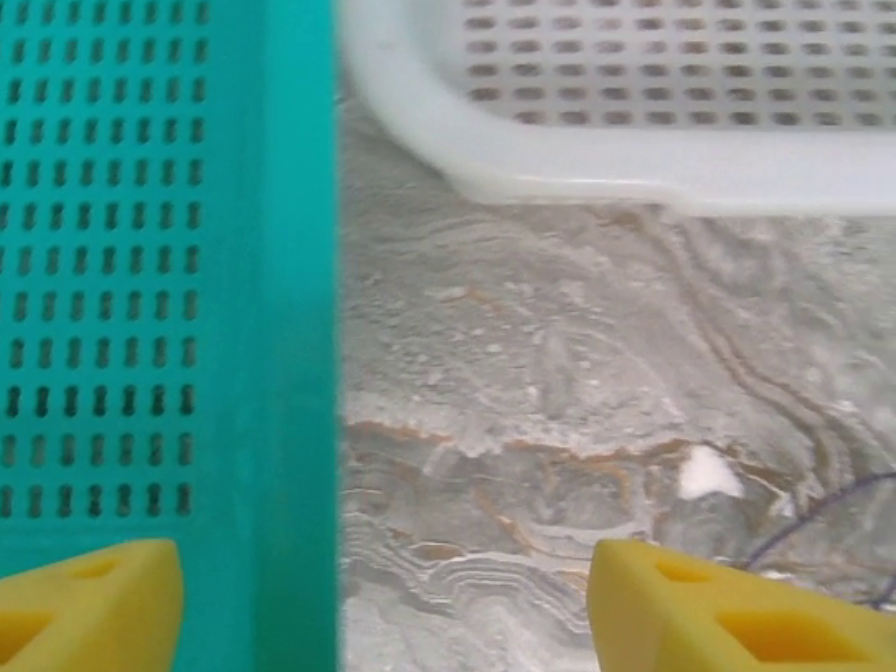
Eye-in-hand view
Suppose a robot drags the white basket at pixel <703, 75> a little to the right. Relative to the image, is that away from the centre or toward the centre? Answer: away from the centre
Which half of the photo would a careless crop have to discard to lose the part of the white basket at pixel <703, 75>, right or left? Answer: right
